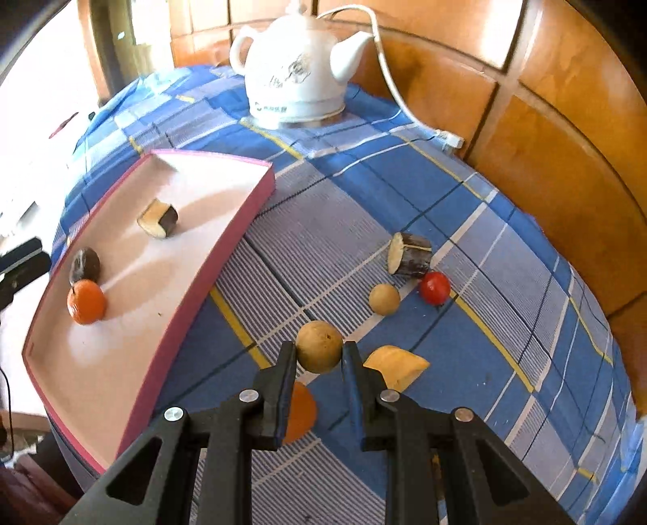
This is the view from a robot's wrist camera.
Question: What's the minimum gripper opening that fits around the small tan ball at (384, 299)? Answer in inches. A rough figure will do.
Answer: My estimate is 1 inch.

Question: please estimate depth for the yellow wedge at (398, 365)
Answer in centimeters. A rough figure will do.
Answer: I'd say 14 centimeters.

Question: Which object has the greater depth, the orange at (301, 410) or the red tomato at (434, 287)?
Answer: The red tomato, I'd say.

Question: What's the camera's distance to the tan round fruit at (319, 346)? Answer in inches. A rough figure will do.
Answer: The camera is 5 inches from the tan round fruit at (319, 346).

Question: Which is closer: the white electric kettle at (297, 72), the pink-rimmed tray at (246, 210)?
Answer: Should be the pink-rimmed tray.

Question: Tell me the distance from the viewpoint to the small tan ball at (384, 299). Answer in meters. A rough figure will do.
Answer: Roughly 0.17 meters from the viewpoint.

